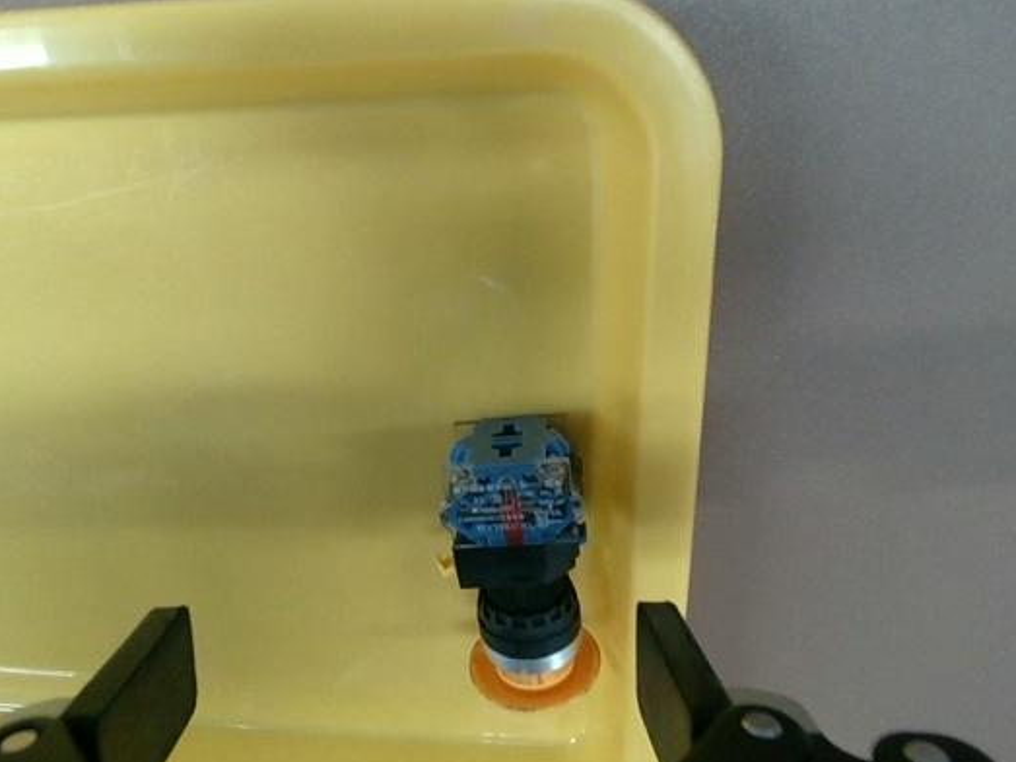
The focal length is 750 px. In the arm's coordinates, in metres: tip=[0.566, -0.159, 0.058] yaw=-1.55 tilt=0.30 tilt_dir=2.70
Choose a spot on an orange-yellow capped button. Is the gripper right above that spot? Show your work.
Orange-yellow capped button: pixel (513, 556)
Going straight down, the gripper lands at: (438, 528)
Offset right in the image ≈ 0.019 m
Offset up in the image ≈ -0.005 m
Image right, in the arm's axes = (cos(yaw), sin(yaw)) = (cos(-1.55), sin(-1.55)) = (0.021, -1.000)
Image up, in the arm's axes = (-sin(yaw), cos(yaw)) = (1.000, 0.021)
Move = offset right × image right + offset up × image up = 0.019 × (0.021, -1.000) + (-0.005) × (1.000, 0.021) = (-0.005, -0.019) m
Target = tip + move = (0.566, -0.159) + (-0.005, -0.019) = (0.561, -0.178) m
Distance to move = √((-0.005)² + (-0.019)²) = 0.01965 m
Lined up (within 0.02 m)? 0.01965 < 0.02, so yes
